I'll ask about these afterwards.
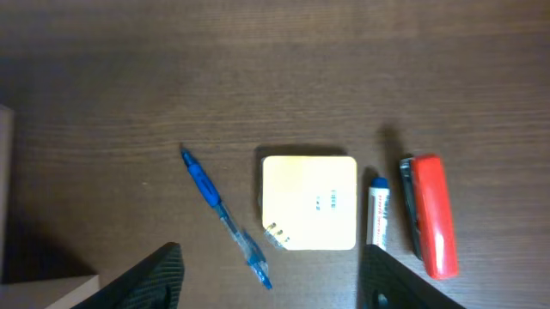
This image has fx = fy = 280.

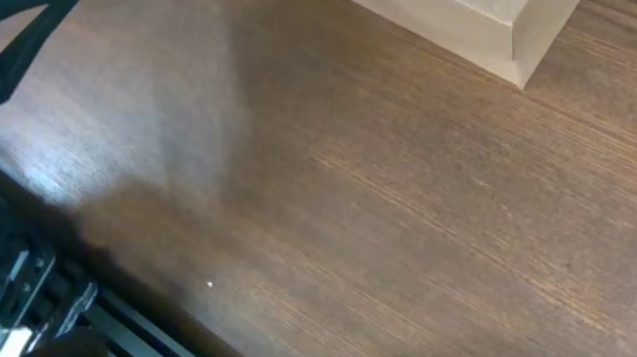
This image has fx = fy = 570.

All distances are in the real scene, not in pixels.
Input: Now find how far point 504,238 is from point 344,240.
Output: 10.6cm.
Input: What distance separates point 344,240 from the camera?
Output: 38.5cm.
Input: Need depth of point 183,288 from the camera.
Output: 42.7cm.
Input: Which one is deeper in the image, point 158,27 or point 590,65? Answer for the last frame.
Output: Point 158,27.
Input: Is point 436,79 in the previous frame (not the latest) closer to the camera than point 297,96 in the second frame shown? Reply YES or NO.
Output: YES.
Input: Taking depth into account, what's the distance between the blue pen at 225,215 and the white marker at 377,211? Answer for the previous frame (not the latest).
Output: 13.3cm.
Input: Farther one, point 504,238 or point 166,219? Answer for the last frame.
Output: Point 166,219.
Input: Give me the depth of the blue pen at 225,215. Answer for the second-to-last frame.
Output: 24.9cm.
